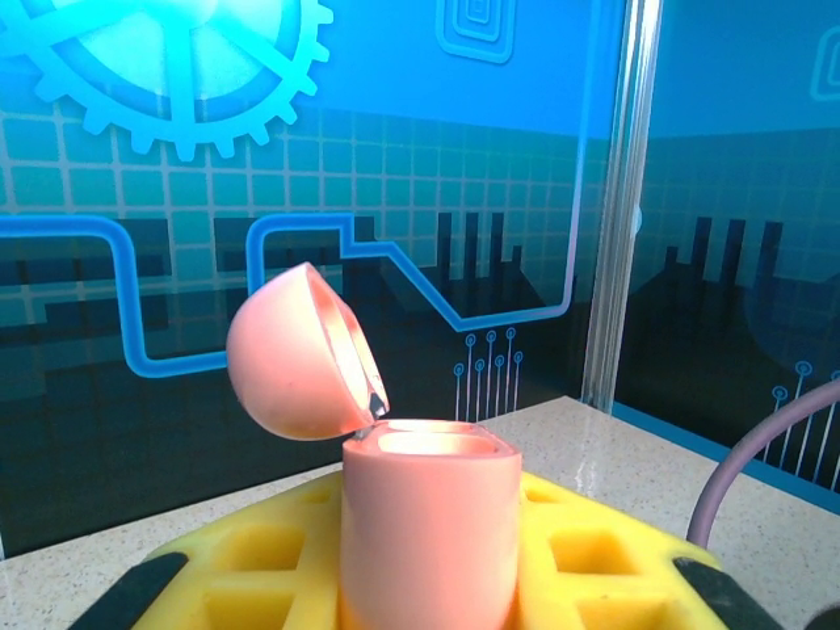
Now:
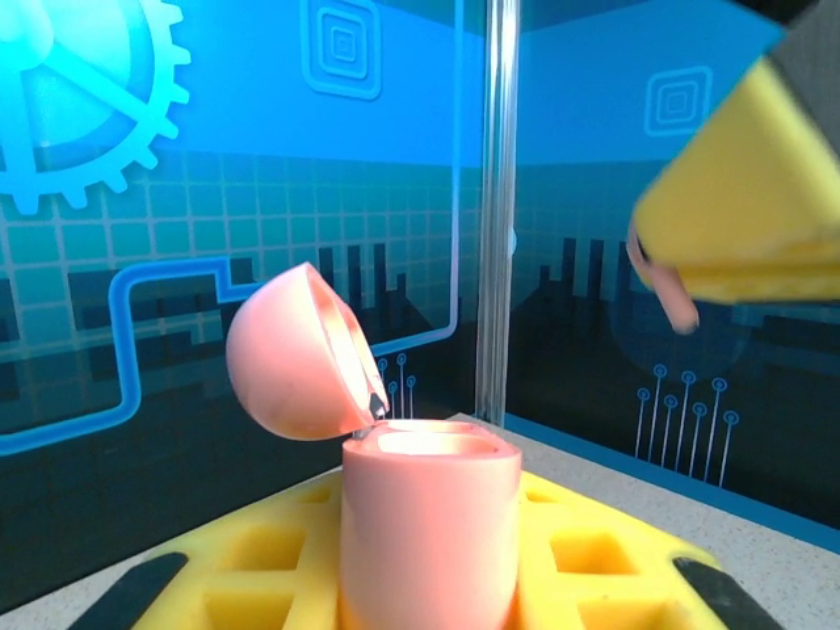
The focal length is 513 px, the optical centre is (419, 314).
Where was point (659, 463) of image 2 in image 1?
[792, 471]
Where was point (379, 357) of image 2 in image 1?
[488, 329]
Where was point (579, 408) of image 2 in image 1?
[699, 403]
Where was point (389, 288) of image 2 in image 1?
[504, 259]
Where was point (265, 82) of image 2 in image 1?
[400, 42]
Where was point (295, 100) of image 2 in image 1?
[427, 62]
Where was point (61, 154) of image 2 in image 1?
[216, 106]
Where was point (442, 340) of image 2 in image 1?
[553, 318]
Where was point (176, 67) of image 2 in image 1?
[319, 26]
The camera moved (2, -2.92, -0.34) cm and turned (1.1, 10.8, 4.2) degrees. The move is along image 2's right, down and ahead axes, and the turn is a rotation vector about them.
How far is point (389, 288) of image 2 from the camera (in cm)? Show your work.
Match in image 1: (504, 259)
Lens distortion: small
With the camera's turn undone = (504, 259) rotated by (-1.1, -10.8, -4.2) degrees = (403, 267)
Parallax in y = 267 - 288 = -21 px
Pixels from centre = 267 - 314 = -47 px
Depth = (focal length * move down - pixels from centre * move ahead) / parallax = (513 * (-2.92) - (-47) * (-0.34)) / (-21) = (-1497.96 - 15.98) / (-21) = -1513.94 / (-21) = 72.1 cm
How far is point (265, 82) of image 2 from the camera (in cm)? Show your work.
Match in image 1: (400, 42)
Lens distortion: small
With the camera's turn undone = (400, 42) rotated by (-1.1, -10.8, -4.2) degrees = (282, 53)
Parallax in y = 53 - 82 = -29 px
Pixels from centre = 53 - 314 = -261 px
Depth = (focal length * move down - pixels from centre * move ahead) / parallax = (513 * (-2.92) - (-261) * (-0.34)) / (-29) = (-1497.96 - 88.74) / (-29) = -1586.7 / (-29) = 54.7 cm
